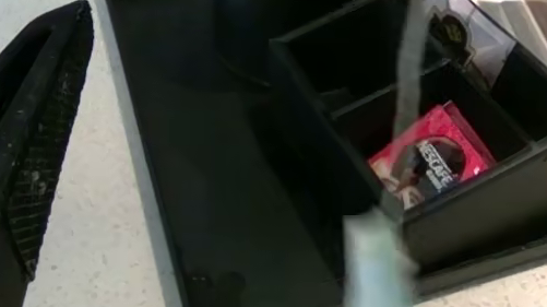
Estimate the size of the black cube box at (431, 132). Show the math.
Real size ≈ 19.1 cm
Edges: (307, 25), (546, 232)
Size in pixels = √((546 − 307)² + (232 − 25)²) = 316 px
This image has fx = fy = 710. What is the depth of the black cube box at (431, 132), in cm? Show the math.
Distance = focal length × real size ÷ size in pixels = 710 × 19.1 ÷ 316 = 42.9 cm
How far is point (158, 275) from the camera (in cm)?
38.3
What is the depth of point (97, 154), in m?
0.454
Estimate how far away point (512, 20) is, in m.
0.579
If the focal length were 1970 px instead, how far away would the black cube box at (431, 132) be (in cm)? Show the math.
Distance = focal length × real size ÷ size in pixels = 1970 × 19.1 ÷ 316 = 119.1 cm
